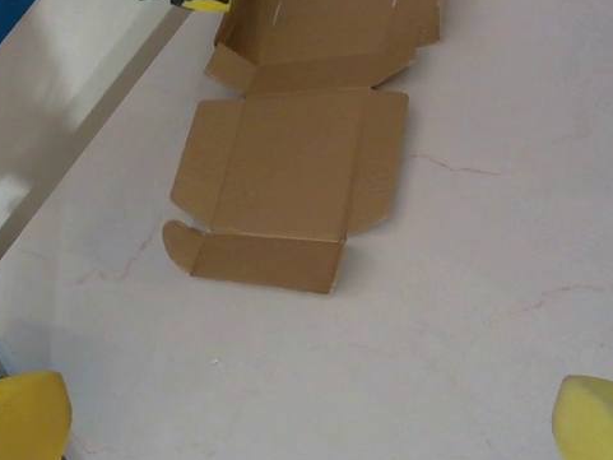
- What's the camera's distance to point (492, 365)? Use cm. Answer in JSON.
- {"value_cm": 34.0}
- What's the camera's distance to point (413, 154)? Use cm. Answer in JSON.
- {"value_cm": 42.9}
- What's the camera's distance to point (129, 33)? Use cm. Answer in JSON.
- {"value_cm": 68.2}
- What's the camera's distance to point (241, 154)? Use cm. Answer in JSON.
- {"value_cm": 50.9}
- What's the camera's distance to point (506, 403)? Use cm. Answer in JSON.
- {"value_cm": 32.8}
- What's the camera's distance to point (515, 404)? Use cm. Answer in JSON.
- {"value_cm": 32.5}
